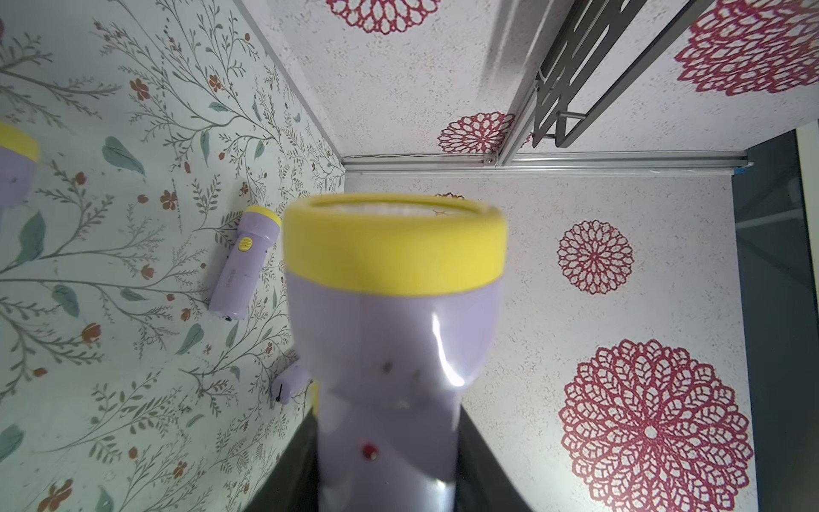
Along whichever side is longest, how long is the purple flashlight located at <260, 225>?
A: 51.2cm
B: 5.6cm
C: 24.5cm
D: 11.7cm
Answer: D: 11.7cm
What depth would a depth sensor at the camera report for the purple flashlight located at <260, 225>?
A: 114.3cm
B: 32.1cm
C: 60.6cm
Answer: B: 32.1cm
